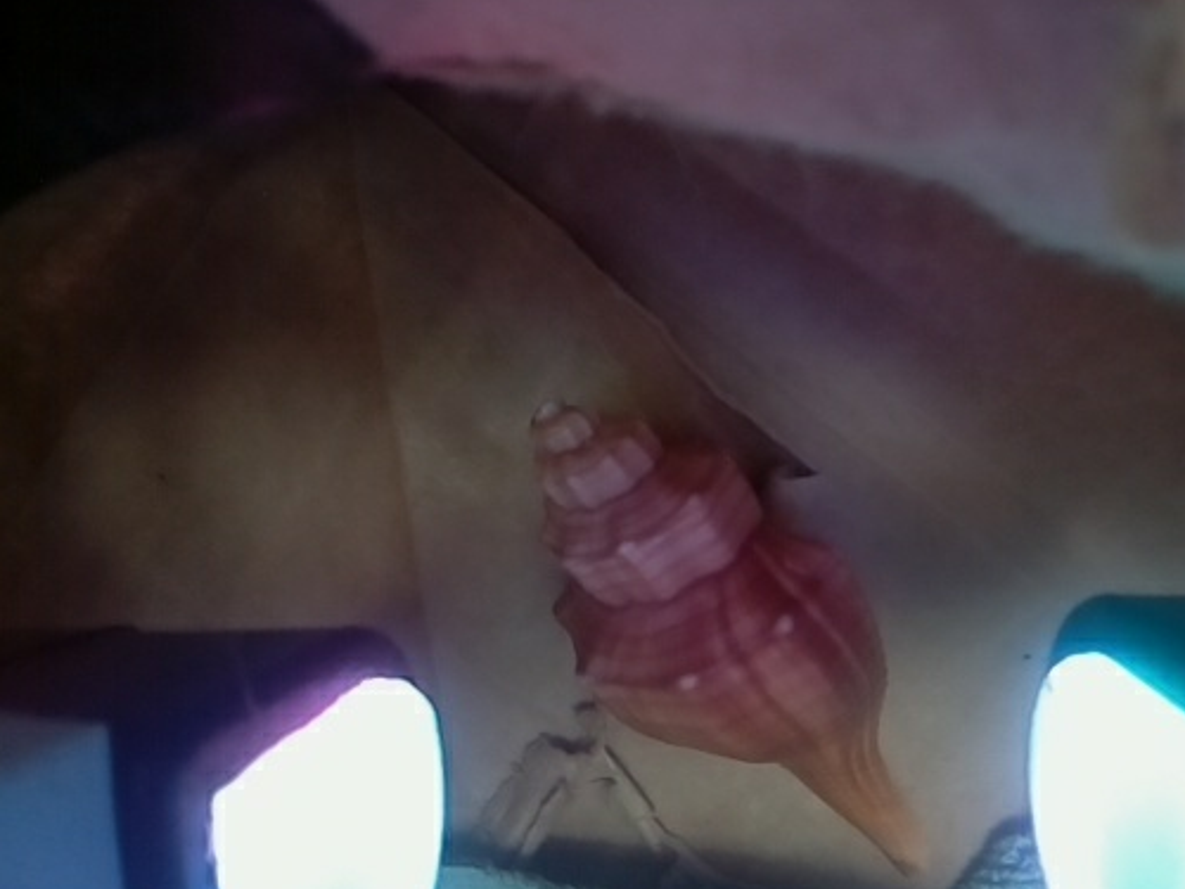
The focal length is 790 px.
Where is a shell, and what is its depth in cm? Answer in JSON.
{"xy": [724, 634], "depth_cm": 8.4}
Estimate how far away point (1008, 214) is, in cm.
10.2
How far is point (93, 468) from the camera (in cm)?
10.6
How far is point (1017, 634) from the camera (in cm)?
11.1
